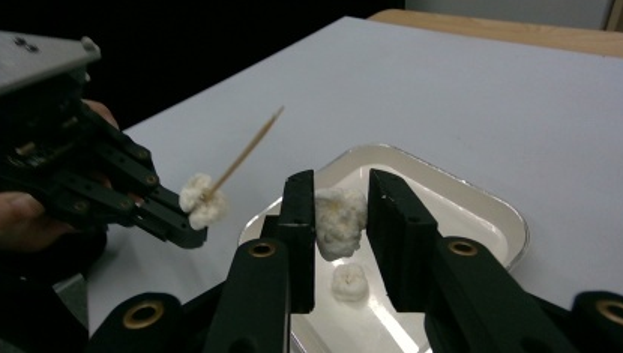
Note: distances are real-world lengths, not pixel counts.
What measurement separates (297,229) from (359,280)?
0.457 feet

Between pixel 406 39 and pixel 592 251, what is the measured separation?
0.368 m

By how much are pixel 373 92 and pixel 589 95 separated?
198 millimetres

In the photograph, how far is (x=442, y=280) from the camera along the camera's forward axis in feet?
0.210

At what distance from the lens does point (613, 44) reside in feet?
1.148

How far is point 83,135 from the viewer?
0.655ft

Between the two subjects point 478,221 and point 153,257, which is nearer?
point 478,221

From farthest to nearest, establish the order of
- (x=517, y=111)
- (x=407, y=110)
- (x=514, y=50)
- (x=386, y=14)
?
(x=386, y=14) → (x=514, y=50) → (x=407, y=110) → (x=517, y=111)

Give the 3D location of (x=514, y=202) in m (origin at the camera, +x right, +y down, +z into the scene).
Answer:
(0.138, 0.017, 0.221)

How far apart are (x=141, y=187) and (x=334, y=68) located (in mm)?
330

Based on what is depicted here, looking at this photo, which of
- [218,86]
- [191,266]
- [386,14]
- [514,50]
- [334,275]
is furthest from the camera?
[386,14]

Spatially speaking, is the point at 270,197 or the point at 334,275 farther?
the point at 270,197

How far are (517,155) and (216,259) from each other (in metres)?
0.248

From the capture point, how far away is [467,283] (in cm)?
5.8

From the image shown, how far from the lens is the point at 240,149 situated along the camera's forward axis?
368 mm

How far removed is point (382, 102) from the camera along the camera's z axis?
0.358 meters

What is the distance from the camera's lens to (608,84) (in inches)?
10.96

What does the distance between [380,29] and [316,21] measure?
87.5cm

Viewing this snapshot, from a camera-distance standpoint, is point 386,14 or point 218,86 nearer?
point 218,86

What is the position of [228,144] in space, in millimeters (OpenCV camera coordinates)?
(-96, -37, 382)

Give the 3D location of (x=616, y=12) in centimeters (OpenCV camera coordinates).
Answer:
(98.3, -52.8, 104.4)

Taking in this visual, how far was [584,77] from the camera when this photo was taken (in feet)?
0.966

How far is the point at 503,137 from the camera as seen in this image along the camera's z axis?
10.56 inches
